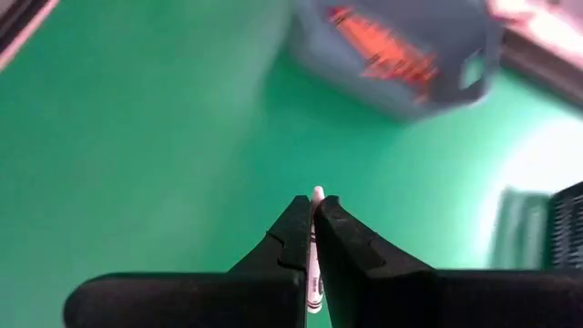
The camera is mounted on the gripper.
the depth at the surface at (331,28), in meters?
0.332
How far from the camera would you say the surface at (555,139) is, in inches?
15.7
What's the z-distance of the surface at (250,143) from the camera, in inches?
10.8
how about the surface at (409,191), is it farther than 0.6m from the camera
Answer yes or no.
no
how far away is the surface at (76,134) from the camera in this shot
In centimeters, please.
23.4
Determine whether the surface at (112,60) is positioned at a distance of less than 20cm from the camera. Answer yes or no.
no
